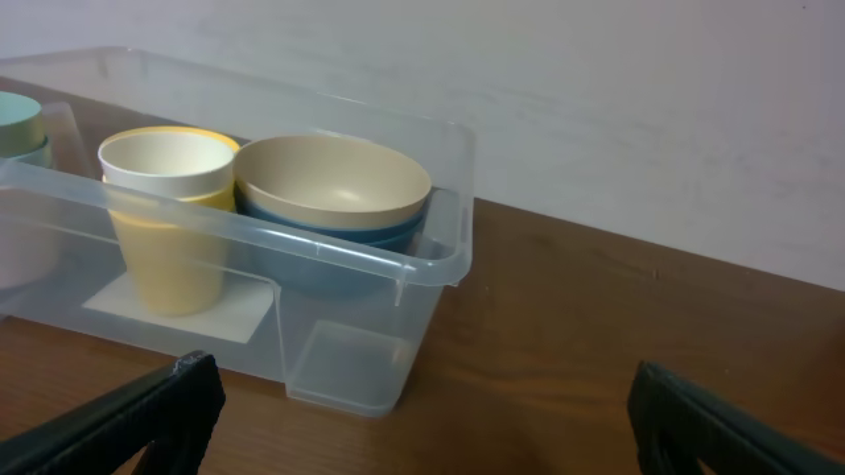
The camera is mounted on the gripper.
Give the along-axis distance from the fingertip plane to the container at 314,322. I need it in cm.
Answer:
12.1 centimetres.
How much reach is still needed along the approach axis to get level with the white bowl at 333,182, in cm?
Answer:
32.7 centimetres.
How far forward along the tool axis does the yellow cup at 174,256 sit relative to the gripper's fingertips, in cm?
Answer:
12.6 centimetres.
Would a 8 centimetres advance of the TCP along its approach vector fall short of the pale white cup at 165,160? (Y/N)
Answer:
Y.
